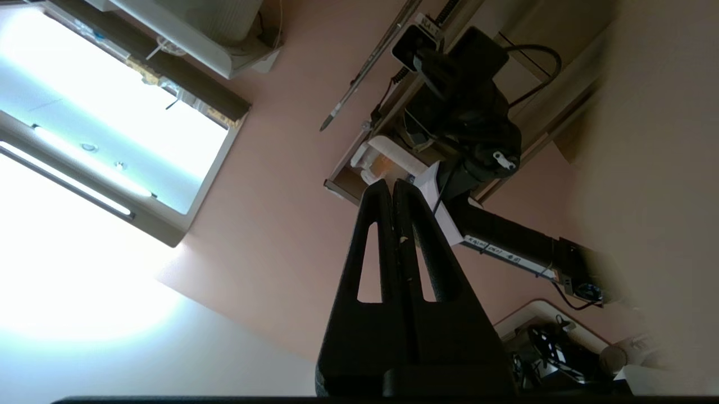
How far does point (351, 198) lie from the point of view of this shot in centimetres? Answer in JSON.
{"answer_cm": 156}
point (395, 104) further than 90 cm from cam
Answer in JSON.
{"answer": true}
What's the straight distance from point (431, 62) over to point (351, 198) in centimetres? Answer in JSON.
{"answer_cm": 121}
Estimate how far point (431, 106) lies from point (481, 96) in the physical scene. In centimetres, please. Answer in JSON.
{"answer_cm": 6}
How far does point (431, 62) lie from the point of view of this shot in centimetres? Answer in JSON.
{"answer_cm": 36}
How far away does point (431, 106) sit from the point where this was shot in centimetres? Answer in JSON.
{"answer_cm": 39}
